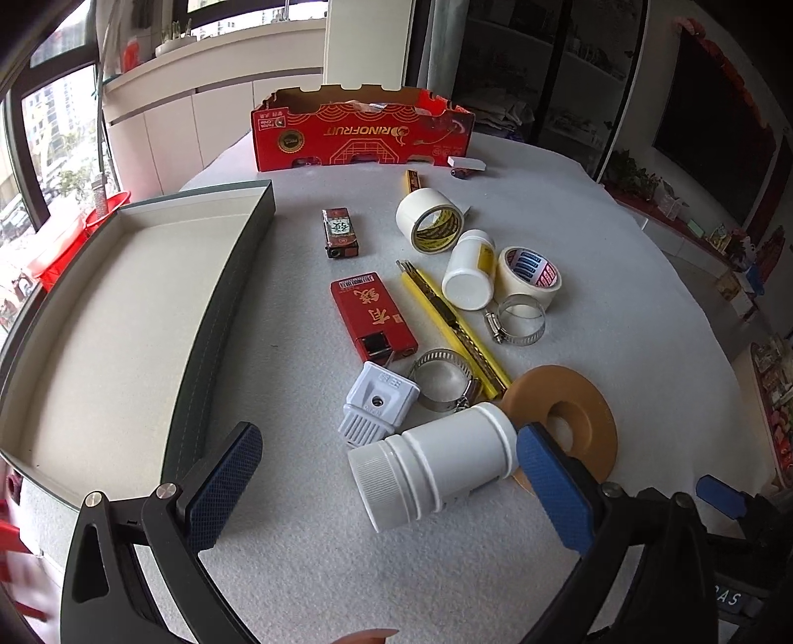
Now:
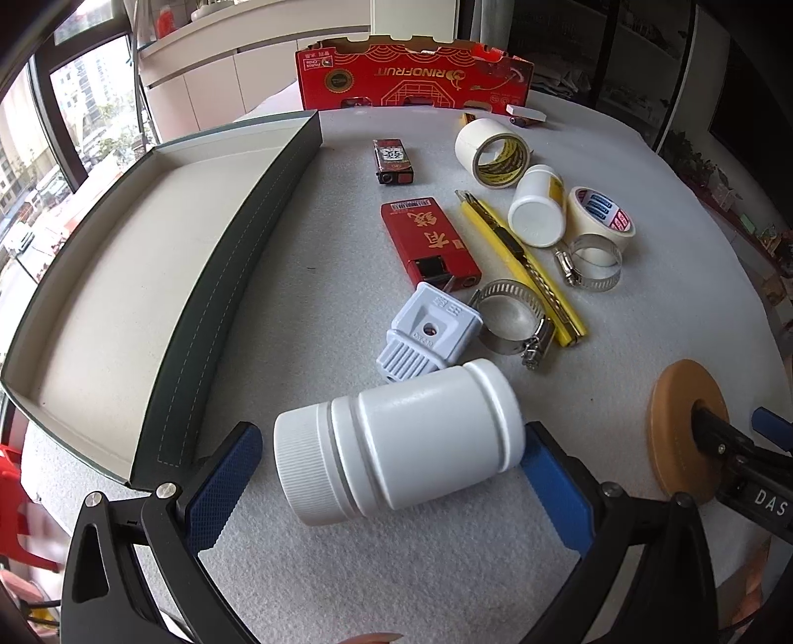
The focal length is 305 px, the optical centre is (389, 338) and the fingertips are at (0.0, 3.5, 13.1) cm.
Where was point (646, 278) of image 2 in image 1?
[575, 320]
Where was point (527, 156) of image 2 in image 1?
[462, 222]
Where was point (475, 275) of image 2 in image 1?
[412, 346]
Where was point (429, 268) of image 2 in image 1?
[373, 343]
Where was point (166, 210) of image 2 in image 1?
[136, 279]
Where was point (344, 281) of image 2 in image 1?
[303, 357]
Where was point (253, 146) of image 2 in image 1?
[212, 213]
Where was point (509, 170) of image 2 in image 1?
[445, 234]
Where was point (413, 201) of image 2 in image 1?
[358, 278]
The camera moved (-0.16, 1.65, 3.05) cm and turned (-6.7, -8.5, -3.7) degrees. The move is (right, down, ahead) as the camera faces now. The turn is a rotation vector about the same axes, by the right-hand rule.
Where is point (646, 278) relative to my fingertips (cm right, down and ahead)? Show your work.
In image 1: (575, 320)
Lens distortion: too large to triangulate
Estimated depth ≈ 15.8 cm
Right of the camera ≈ 18.5 cm
Down from the camera ≈ -4.3 cm
Offset = (right, down, depth) - fingertips = (18.5, -4.3, 15.8) - (0.0, 3.5, 13.1) = (18.5, -7.8, 2.7) cm
Would the fingertips close on that exact spot? no
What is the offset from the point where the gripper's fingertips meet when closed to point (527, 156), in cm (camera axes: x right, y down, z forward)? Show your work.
In image 1: (462, 222)
Lens distortion: too large to triangulate
Estimated depth ≈ 17.1 cm
Right of the camera ≈ 9.8 cm
Down from the camera ≈ -12.8 cm
Offset = (right, down, depth) - fingertips = (9.8, -12.8, 17.1) - (0.0, 3.5, 13.1) = (9.8, -16.3, 4.0) cm
Would the fingertips close on that exact spot? no
